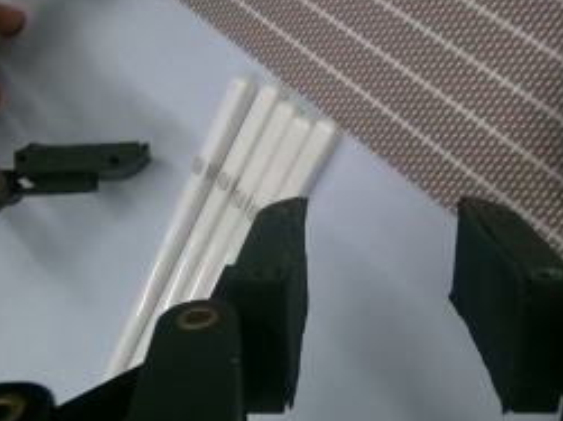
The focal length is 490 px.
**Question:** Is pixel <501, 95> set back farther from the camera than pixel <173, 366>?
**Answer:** Yes

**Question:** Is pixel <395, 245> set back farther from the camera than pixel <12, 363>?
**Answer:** No

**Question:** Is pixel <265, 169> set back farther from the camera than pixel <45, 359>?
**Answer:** No

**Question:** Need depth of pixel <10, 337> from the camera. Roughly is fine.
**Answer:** Roughly 23 centimetres

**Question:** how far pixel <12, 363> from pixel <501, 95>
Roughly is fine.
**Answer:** Roughly 22 centimetres

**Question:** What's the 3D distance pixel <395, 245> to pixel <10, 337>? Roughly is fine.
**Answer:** Roughly 18 centimetres

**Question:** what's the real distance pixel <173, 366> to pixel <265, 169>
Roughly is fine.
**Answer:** Roughly 10 centimetres

